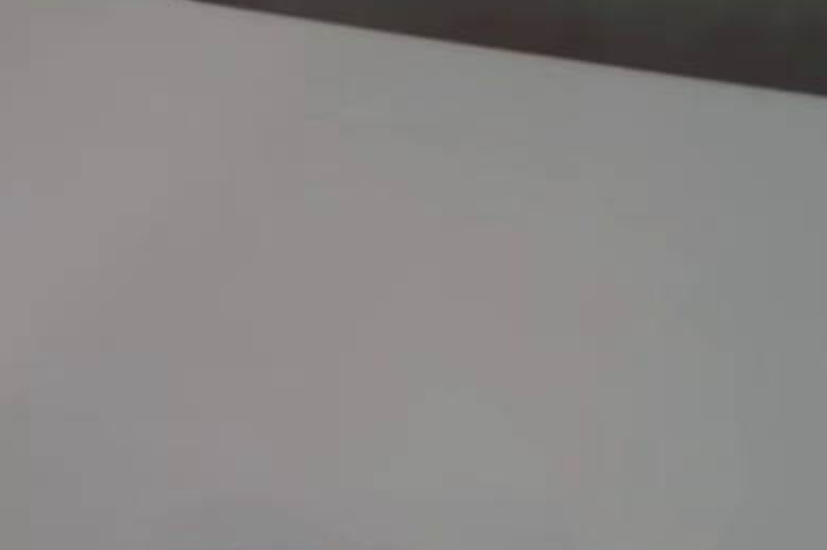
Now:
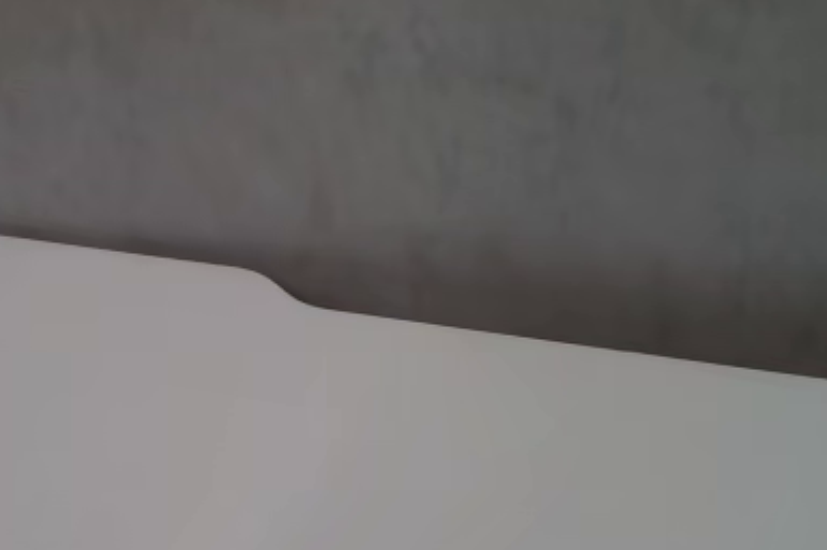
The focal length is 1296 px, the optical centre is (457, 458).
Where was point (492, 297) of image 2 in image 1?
out of view
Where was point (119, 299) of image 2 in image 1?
out of view
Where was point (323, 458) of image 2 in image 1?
[190, 153]
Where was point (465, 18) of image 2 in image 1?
out of view
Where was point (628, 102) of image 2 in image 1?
out of view
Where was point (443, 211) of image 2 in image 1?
out of view
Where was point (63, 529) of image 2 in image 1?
out of view
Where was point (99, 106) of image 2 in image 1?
out of view
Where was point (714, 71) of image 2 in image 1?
out of view
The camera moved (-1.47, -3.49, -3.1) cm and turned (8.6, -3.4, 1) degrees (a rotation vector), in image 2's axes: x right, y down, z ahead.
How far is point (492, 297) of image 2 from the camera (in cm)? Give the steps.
In image 1: out of view, so can't triangulate
Depth by eye ~ 58.4 cm
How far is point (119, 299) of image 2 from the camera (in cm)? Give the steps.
In image 1: out of view, so can't triangulate
Depth by eye ~ 62.2 cm
